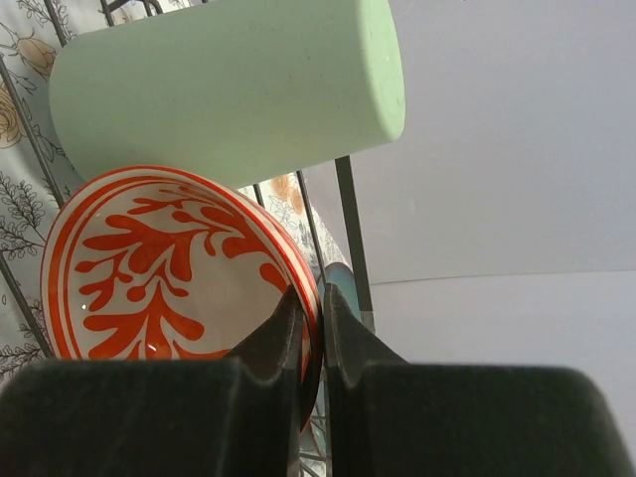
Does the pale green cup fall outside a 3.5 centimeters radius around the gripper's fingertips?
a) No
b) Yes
b) Yes
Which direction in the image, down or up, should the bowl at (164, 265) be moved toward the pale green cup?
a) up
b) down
a) up
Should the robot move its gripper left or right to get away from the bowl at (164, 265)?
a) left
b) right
b) right
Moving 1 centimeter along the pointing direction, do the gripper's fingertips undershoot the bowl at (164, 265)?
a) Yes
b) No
a) Yes
